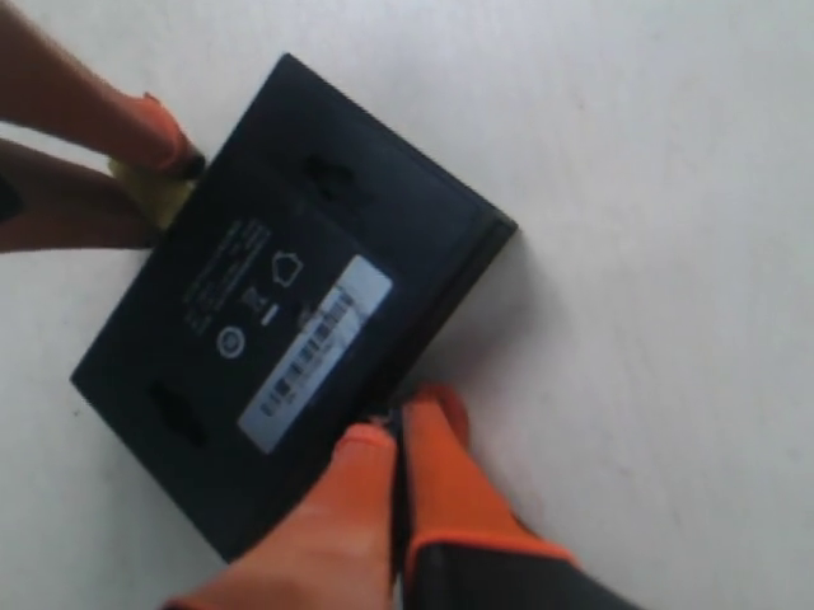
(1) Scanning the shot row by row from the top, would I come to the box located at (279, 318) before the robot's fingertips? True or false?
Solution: True
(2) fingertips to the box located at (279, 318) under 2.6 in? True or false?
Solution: True
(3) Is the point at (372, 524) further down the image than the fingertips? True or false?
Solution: True
